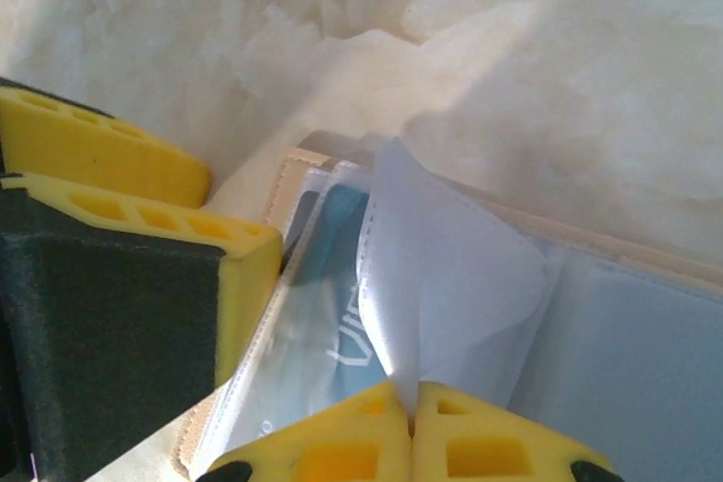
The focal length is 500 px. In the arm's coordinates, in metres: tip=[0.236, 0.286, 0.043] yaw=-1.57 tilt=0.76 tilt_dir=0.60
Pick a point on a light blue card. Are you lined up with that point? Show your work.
Light blue card: pixel (316, 305)
Where the gripper would land, going straight down: (454, 390)
Gap right in the image: about -0.044 m
Gap up in the image: about 0.019 m
Image right, in the arm's axes = (cos(yaw), sin(yaw)) = (cos(-1.57), sin(-1.57)) = (0.001, -1.000)
Image up, in the arm's axes = (-sin(yaw), cos(yaw)) = (1.000, 0.001)
Move = gap right * image right + gap up * image up = -0.044 * (0.001, -1.000) + 0.019 * (1.000, 0.001) = (0.019, 0.044) m
New position = tip + move = (0.236, 0.286) + (0.019, 0.044) = (0.255, 0.330) m
Distance to move = sqrt(0.019^2 + 0.044^2) = 0.048 m
Lined up (within 0.02 m)? 0.048 >= 0.02, so no
